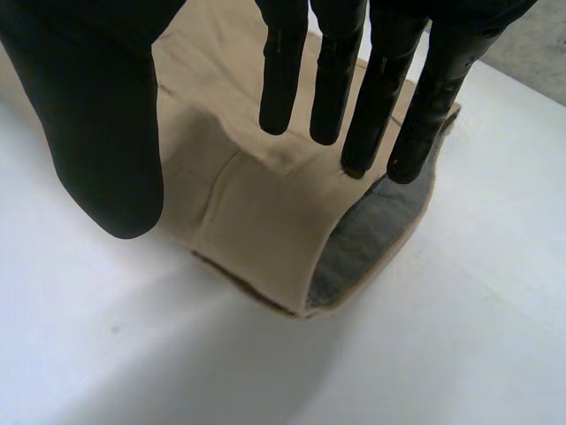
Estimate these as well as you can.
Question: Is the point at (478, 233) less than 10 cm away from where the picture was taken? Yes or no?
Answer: no

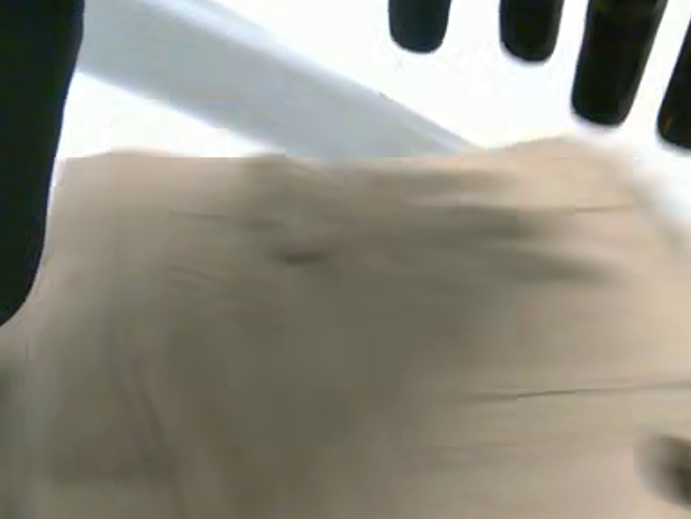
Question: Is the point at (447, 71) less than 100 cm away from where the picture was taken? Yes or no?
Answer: yes

